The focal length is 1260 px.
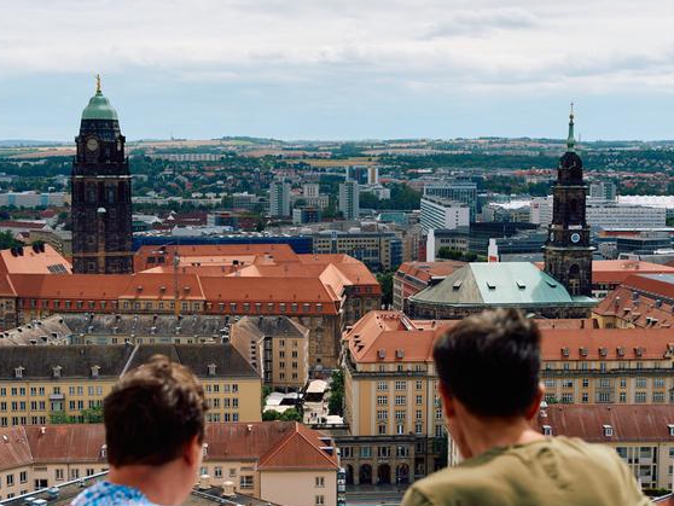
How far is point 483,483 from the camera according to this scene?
3823 mm

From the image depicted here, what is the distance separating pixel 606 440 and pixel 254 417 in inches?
611

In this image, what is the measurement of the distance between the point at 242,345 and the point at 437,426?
46.2ft

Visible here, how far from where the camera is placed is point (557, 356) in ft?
185

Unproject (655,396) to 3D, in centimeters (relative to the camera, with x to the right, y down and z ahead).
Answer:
(1455, 657, 5717)

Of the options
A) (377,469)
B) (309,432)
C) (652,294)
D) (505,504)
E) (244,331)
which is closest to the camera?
(505,504)

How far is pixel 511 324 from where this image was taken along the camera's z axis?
4109mm

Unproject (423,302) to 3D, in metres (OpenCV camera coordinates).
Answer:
(4.66, 2.67, 67.91)

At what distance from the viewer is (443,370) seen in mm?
4140

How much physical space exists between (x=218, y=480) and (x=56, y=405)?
1494 cm

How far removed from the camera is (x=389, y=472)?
53.0m

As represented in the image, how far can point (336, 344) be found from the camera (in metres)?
79.6

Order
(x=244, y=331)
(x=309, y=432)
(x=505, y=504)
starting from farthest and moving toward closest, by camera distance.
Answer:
(x=244, y=331)
(x=309, y=432)
(x=505, y=504)

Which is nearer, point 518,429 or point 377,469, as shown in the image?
point 518,429

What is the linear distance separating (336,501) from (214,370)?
14.5 metres

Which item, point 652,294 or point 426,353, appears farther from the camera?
point 652,294

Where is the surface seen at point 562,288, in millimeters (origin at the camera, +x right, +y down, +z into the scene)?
(12494, 1942, 69624)

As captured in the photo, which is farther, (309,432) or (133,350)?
(133,350)

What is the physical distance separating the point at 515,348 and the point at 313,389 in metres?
65.7

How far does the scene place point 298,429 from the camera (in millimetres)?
41754

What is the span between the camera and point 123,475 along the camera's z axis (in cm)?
427

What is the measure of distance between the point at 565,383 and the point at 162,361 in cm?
5352

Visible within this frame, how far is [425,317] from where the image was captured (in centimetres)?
6783
